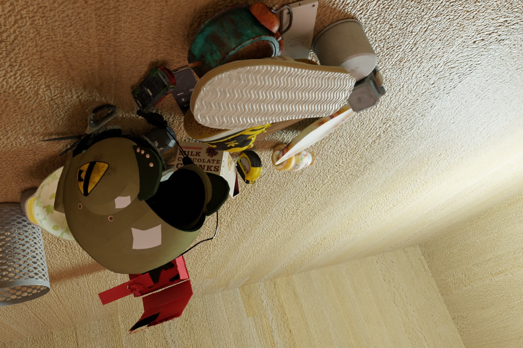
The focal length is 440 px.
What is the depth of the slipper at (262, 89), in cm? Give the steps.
Edge pixels: (190, 101), (354, 80)
True span across the line of sight ≈ 23.4 cm
Span in the image = sqrt((354 - 190)^2 + (101 - 80)^2) = 165 px
Depth = focal length * true span / span in the image = 440 * 23.4 / 165 = 62.4 cm
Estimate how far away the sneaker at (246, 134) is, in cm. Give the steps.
Edge pixels: (183, 124), (317, 63)
True span across the line of sight ≈ 25.3 cm
Span in the image = sqrt((317 - 183)^2 + (124 - 63)^2) = 147 px
Depth = focal length * true span / span in the image = 440 * 25.3 / 147 = 75.7 cm
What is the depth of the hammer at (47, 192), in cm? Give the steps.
Edge pixels: (32, 221), (174, 166)
True span across the line of sight ≈ 32.9 cm
Span in the image = sqrt((174 - 32)^2 + (221 - 166)^2) = 152 px
Depth = focal length * true span / span in the image = 440 * 32.9 / 152 = 95.2 cm
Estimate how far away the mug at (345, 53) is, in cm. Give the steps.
Edge pixels: (331, 24), (359, 80)
True span across the line of sight ≈ 10.0 cm
Span in the image = sqrt((359 - 331)^2 + (80 - 24)^2) = 63 px
Depth = focal length * true span / span in the image = 440 * 10.0 / 63 = 69.8 cm
